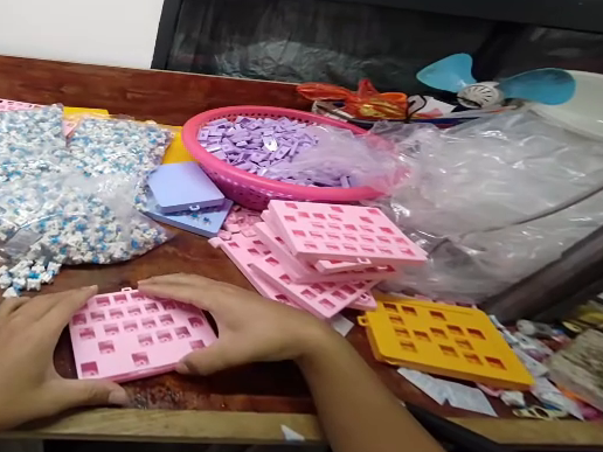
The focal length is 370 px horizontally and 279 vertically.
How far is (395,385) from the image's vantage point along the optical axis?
19.33 inches

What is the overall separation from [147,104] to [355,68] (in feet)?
1.90

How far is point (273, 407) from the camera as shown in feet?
1.32

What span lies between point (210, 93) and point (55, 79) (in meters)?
0.34

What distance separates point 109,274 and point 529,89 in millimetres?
875

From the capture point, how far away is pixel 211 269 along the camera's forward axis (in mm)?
503

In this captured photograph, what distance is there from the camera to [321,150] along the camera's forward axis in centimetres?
57.6

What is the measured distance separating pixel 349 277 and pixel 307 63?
2.362ft

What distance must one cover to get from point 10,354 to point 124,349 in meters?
0.11

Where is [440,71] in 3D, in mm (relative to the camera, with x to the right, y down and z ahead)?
(290, -441, 914)

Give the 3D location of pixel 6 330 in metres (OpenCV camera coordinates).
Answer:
(-0.227, 0.122, 0.270)

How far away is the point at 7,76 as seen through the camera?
1.789 feet

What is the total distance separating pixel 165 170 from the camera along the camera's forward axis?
55.7 cm

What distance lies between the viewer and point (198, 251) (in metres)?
0.52

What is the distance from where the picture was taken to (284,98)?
84.3 cm

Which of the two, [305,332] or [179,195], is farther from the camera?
[179,195]

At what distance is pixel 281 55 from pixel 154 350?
0.86 metres

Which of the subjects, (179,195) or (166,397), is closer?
(166,397)

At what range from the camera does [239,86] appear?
74.5 cm

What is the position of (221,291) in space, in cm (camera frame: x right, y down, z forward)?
(-7.2, 8.1, 37.4)
